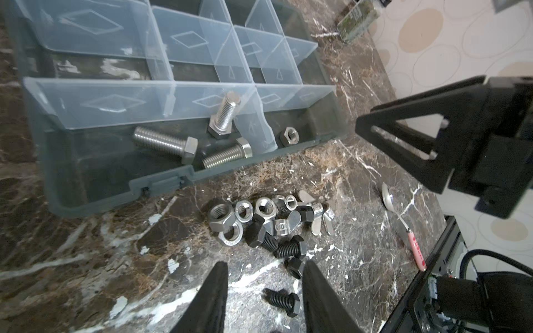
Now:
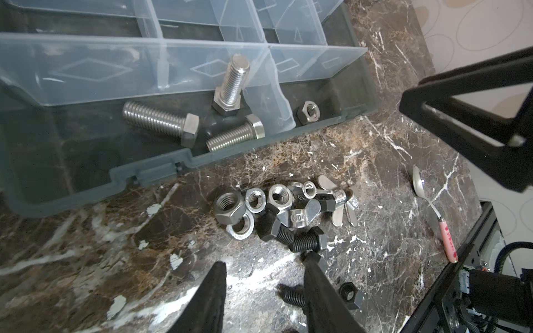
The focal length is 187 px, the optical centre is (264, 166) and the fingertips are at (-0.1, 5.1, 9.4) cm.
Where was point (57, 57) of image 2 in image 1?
[90, 94]
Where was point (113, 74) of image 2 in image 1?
[129, 106]
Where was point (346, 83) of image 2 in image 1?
[320, 112]
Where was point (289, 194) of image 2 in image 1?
[274, 206]
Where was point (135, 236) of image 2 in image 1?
[138, 242]
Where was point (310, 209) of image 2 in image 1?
[291, 220]
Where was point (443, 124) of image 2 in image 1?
[387, 143]
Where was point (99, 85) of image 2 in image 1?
[116, 114]
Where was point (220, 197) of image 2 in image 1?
[214, 208]
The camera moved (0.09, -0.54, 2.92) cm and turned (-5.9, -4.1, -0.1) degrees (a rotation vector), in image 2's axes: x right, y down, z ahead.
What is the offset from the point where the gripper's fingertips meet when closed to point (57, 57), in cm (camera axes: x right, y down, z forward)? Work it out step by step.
Match in image 1: (90, 94)
Lens distortion: small
With the camera's turn undone = (90, 94) rotated by (5.9, 4.1, 0.1) degrees = (107, 76)
Shift in x = 107 - 57 = 50 px
Pixels from centre = 107 - 264 = -157 px
Depth = (focal length · move right - pixels from centre · move ahead) / shift = (187 · 0.09 - (-157) · 2.92) / 50 = (16.83 - (-458.44)) / 50 = 475.27 / 50 = 9.5 cm
Right of the camera ≈ -10.5 cm
Down from the camera ≈ -5.2 cm
From the fingertips = (right, down, depth) - fingertips = (-10.5, -5.2, 9.5) - (-0.1, 5.1, 9.4) = (-10.4, -10.3, 0.1) cm
Between the fingers? no
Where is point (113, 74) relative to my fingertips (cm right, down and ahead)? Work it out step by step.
Match in image 1: (129, 106)
Lens distortion: small
With the camera's turn undone = (129, 106) rotated by (5.9, 4.1, 0.1) degrees = (144, 87)
Shift in x = 144 - 113 = 31 px
Pixels from centre = 144 - 264 = -120 px
Depth = (focal length · move right - pixels from centre · move ahead) / shift = (187 · 0.09 - (-120) · 2.92) / 31 = (16.83 - (-350.4)) / 31 = 367.23 / 31 = 11.8 cm
Right of the camera ≈ -9.6 cm
Down from the camera ≈ -5.4 cm
From the fingertips = (right, down, depth) - fingertips = (-9.6, -5.4, 11.8) - (-0.1, 5.1, 9.4) = (-9.5, -10.5, 2.4) cm
Between the fingers? no
